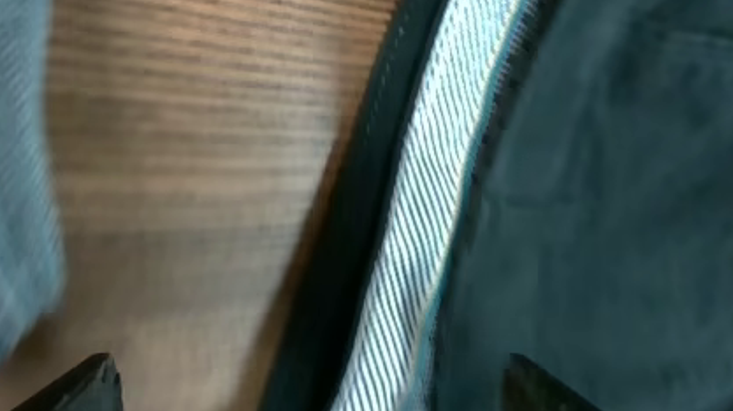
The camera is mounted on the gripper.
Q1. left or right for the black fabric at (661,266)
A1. Right

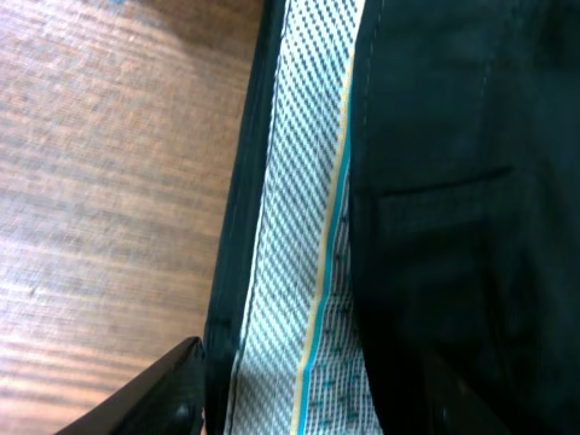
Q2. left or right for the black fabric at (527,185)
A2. Right

